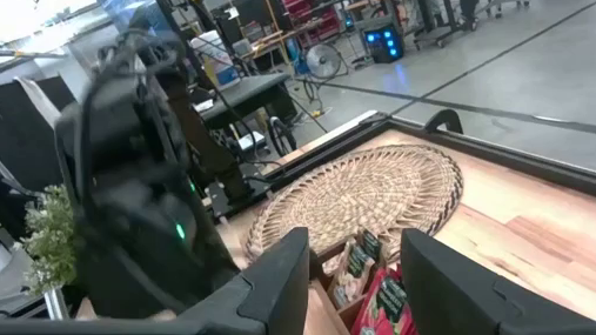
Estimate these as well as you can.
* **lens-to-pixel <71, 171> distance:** 0.27 meters
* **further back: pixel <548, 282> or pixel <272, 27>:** pixel <272, 27>
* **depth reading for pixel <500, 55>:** 3.54 meters
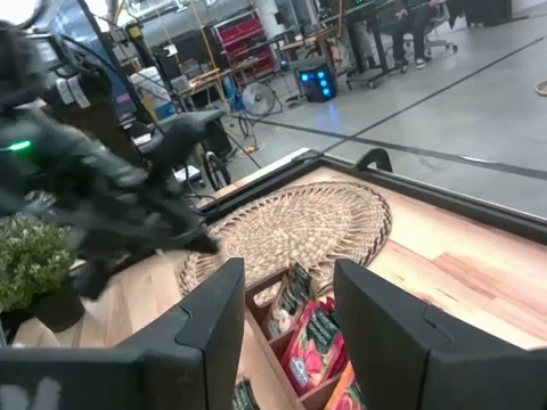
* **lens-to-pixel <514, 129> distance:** 2.54 meters
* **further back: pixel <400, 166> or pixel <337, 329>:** pixel <400, 166>
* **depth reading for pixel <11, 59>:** 0.26 meters
